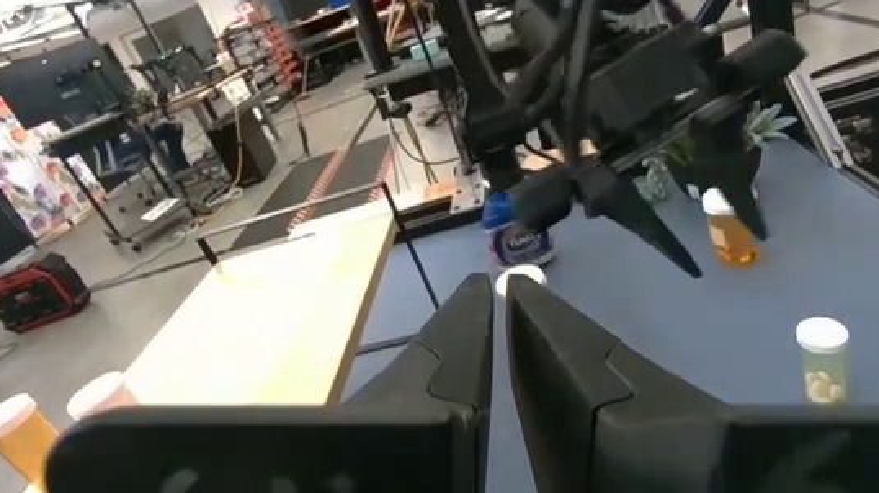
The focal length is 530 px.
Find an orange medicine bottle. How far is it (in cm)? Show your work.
Location: (734, 257)
Edges: (703, 201), (748, 265)
Span in pixels = sqrt((748 - 703)**2 + (265 - 201)**2) = 78 px
Physical span ~ 7.3 cm
Distance from the camera = focal length * physical span / span in pixels = 530 * 7.3 / 78 = 49.6 cm
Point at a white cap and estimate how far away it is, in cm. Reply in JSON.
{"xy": [822, 335], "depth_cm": 32.2}
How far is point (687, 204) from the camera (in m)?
0.598
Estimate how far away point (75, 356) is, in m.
2.635
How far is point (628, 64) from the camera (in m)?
0.267
